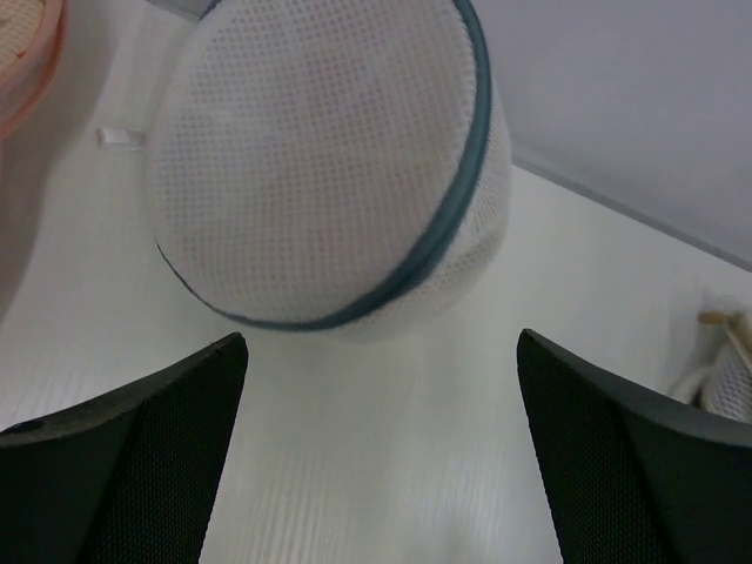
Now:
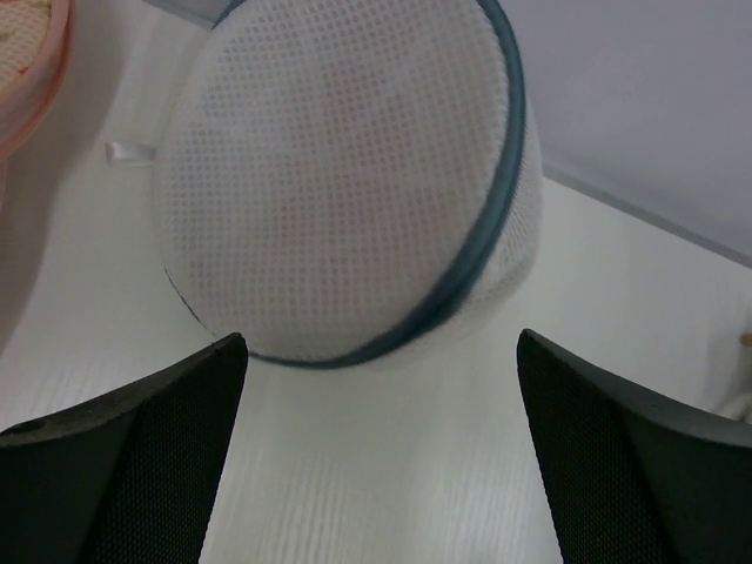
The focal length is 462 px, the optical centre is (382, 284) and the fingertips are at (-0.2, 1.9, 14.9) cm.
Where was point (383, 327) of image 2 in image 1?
[367, 287]
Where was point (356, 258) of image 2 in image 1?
[341, 227]
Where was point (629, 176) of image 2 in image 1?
[593, 165]
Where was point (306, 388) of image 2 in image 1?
[291, 367]
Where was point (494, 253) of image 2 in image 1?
[466, 217]
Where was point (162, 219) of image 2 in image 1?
[155, 198]
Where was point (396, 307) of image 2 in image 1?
[379, 268]
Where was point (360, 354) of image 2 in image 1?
[345, 313]
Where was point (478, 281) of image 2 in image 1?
[453, 244]
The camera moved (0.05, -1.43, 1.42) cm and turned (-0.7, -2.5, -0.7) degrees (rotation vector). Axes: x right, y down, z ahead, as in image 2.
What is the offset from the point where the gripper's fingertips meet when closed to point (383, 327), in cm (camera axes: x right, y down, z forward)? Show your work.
Match in image 1: (367, 287)
Lens distortion: small
Corrected for the turn = (367, 287) rotated by (0.7, 2.5, 0.7) degrees = (387, 281)
Disparity in y = 281 - 327 = -46 px
Pixels from centre = 281 - 284 = -3 px
Depth = (focal length × move down - pixels from centre × move ahead) / disparity = (462 × (-1.43) - (-3) × 1.42) / (-46) = (-660.66 - (-4.26)) / (-46) = -656.4 / (-46) = 14.3 cm
Right of the camera = (x - centre x) × depth / focal length = (383 - 382) × 14.3 / 462 = 0.0 cm
Down from the camera = (y - centre y) × depth / focal length = (327 - 284) × 14.3 / 462 = 1.3 cm
From the fingertips = (right, down, depth) - fingertips = (0.0, 1.3, 14.3) - (-0.2, 1.9, 14.9) = (0.2, -0.6, -0.6) cm
Would the fingertips close on that exact spot? yes
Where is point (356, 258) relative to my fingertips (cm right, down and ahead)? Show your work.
Match in image 1: (341, 227)
Lens distortion: small
Corrected for the turn = (341, 227) rotated by (0.7, 2.5, 0.7) degrees = (362, 221)
Disparity in y = 221 - 258 = -37 px
Pixels from centre = 221 - 284 = -63 px
Depth = (focal length × move down - pixels from centre × move ahead) / disparity = (462 × (-1.43) - (-63) × 1.42) / (-37) = (-660.66 - (-89.46)) / (-37) = -571.2 / (-37) = 15.4 cm
Right of the camera = (x - centre x) × depth / focal length = (356 - 382) × 15.4 / 462 = -0.9 cm
Down from the camera = (y - centre y) × depth / focal length = (258 - 284) × 15.4 / 462 = -0.9 cm
From the fingertips = (right, down, depth) - fingertips = (-0.9, -0.9, 15.4) - (-0.2, 1.9, 14.9) = (-0.7, -2.8, 0.5) cm
Would the fingertips close on that exact spot? no
